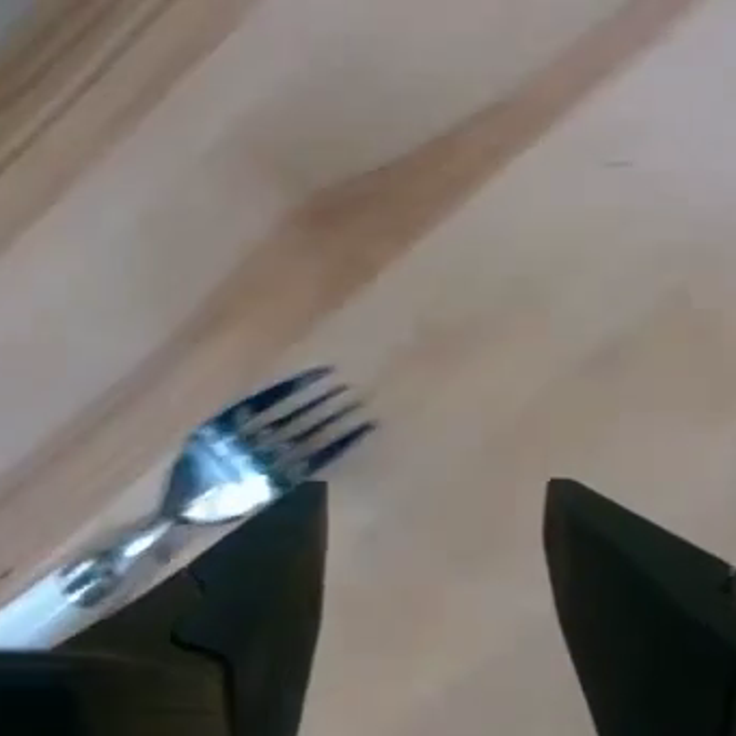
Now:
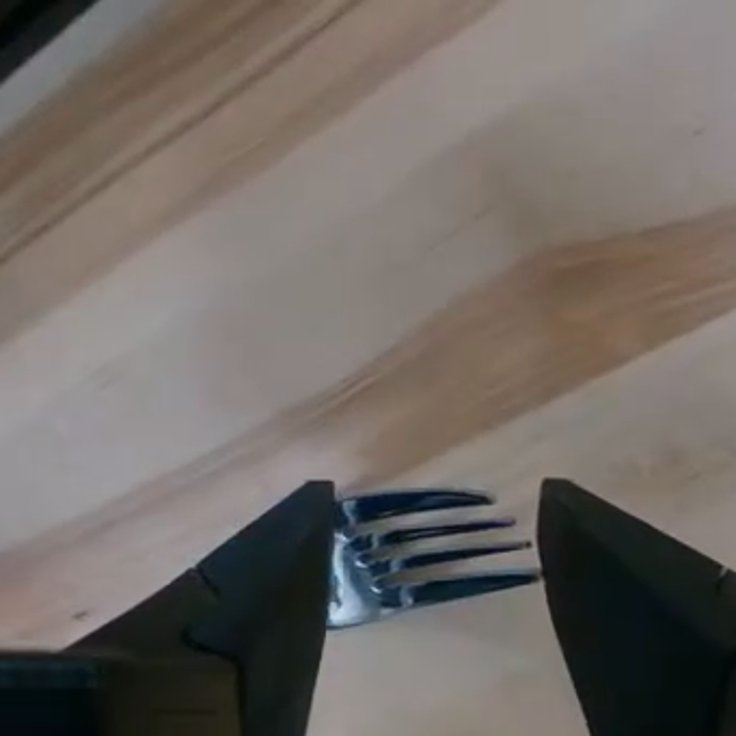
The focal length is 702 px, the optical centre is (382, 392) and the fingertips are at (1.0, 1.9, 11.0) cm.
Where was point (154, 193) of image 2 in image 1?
[5, 205]
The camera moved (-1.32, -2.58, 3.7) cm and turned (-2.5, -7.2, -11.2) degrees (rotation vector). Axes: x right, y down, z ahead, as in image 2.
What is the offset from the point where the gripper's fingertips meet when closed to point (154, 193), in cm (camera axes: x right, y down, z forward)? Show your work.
In image 1: (5, 205)
Lens distortion: small
Corrected for the turn = (5, 205) rotated by (2.5, 7.2, 11.2) degrees = (151, 124)
Shift in y = 124 − 193 = -69 px
Pixels from centre = 124 − 392 = -268 px
Depth = (focal length × move down − pixels from centre × move ahead) ÷ shift = (702 × (-2.58) − (-268) × 3.7) ÷ (-69) = (-1811.16 − (-991.6)) ÷ (-69) = -819.56 ÷ (-69) = 11.9 cm
Right of the camera = (x − centre x) × depth ÷ focal length = (154 − 382) × 11.9 ÷ 702 = -3.9 cm
Down from the camera = (y − centre y) × depth ÷ focal length = (193 − 392) × 11.9 ÷ 702 = -3.4 cm
Offset = (right, down, depth) − fingertips = (-3.9, -3.4, 11.9) − (1.0, 1.9, 11.0) = (-4.9, -5.3, 0.9) cm
Between the fingers? no
